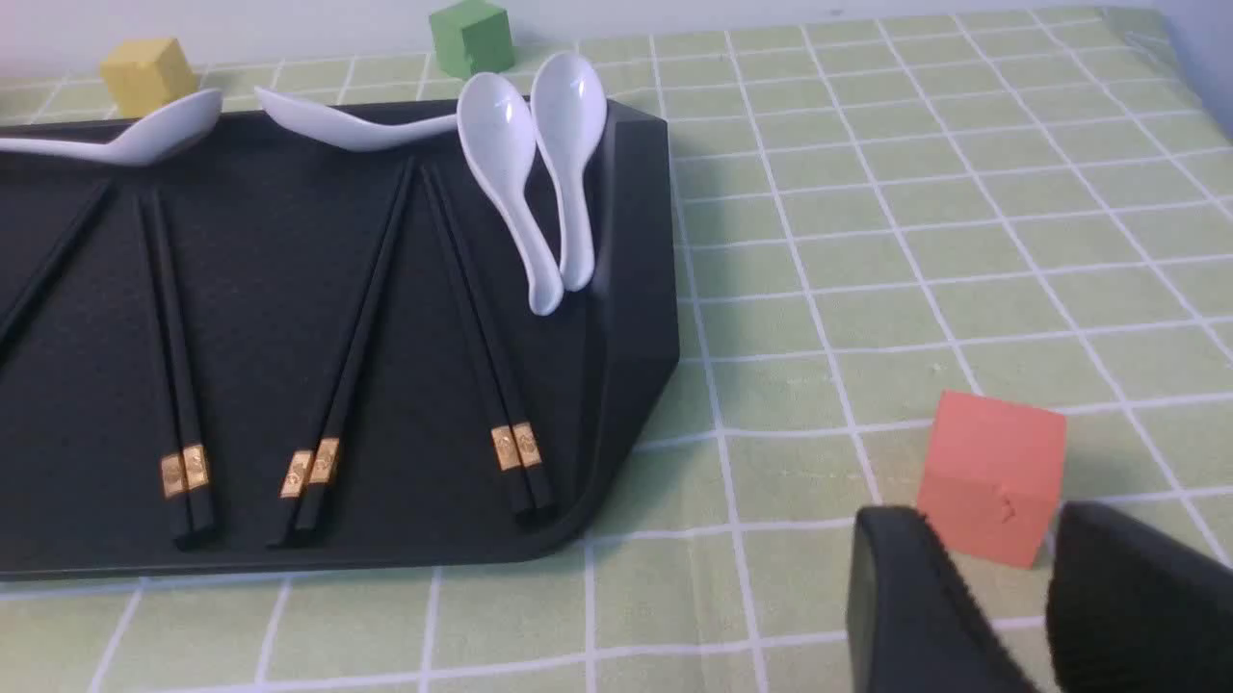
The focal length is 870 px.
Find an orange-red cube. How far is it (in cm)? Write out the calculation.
Location: (993, 472)
Endpoints: (973, 556), (1011, 402)
Span in the image = sqrt((1011 - 973)**2 + (556 - 402)**2) = 159 px
True span ~ 5.1 cm
Depth = focal length * true span / span in the image = 870 * 5.1 / 159 = 27.9 cm
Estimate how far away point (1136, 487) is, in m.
0.301
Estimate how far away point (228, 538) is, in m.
0.303
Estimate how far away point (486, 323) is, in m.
0.369
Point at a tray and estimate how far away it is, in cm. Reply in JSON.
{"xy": [637, 319], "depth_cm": 33.3}
